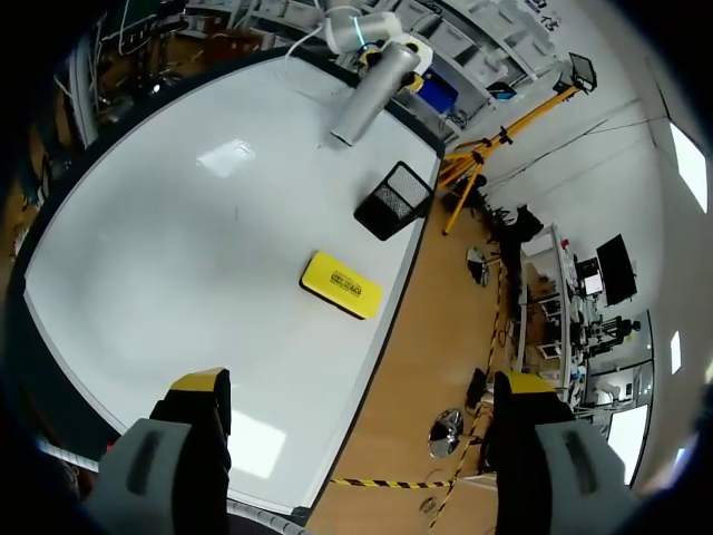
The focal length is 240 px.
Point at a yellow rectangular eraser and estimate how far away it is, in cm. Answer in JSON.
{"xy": [328, 279], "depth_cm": 30.0}
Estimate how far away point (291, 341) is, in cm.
27.4
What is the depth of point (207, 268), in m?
0.245
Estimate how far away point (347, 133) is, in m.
0.321
